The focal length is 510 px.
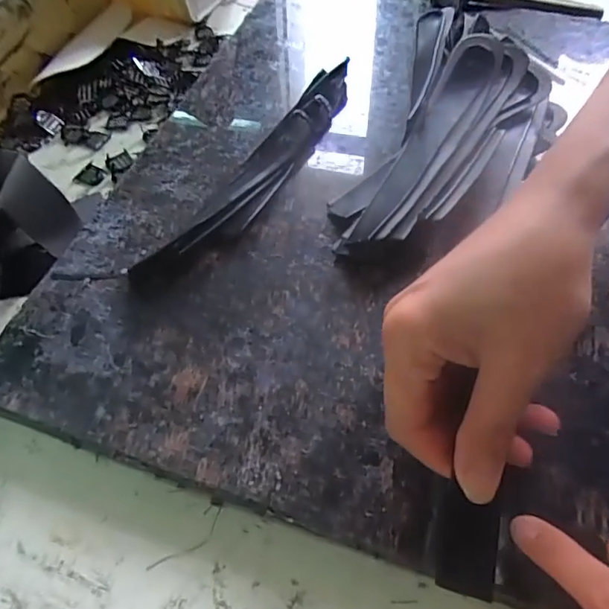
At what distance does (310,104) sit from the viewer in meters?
0.377

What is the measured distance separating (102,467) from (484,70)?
1.170 ft

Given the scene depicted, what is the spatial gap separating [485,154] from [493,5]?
23.0 cm

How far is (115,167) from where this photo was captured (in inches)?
16.18

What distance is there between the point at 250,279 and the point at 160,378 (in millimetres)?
82

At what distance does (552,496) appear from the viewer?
242 millimetres

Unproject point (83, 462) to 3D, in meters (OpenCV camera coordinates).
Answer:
(-0.122, 0.088, 0.280)

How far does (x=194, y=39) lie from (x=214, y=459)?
436mm

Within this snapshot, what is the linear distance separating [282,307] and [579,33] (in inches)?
15.02

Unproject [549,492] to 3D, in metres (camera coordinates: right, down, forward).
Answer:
(0.117, 0.090, 0.243)

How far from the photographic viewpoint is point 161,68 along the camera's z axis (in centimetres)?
47.8

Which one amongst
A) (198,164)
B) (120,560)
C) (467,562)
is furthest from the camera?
(198,164)

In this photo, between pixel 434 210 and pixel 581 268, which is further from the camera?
pixel 434 210

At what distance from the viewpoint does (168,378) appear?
0.925 feet

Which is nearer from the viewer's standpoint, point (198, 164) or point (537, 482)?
point (537, 482)

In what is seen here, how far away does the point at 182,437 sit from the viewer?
262 mm

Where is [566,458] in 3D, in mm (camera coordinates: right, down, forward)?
(130, 77, 252)

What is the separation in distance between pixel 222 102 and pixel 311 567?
0.349 m

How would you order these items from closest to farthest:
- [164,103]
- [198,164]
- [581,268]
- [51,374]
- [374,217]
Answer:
1. [581,268]
2. [51,374]
3. [374,217]
4. [198,164]
5. [164,103]

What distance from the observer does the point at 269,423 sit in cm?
26.6

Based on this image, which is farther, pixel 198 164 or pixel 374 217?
pixel 198 164

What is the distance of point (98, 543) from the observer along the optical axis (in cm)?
25.7

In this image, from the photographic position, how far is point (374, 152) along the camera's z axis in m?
0.376
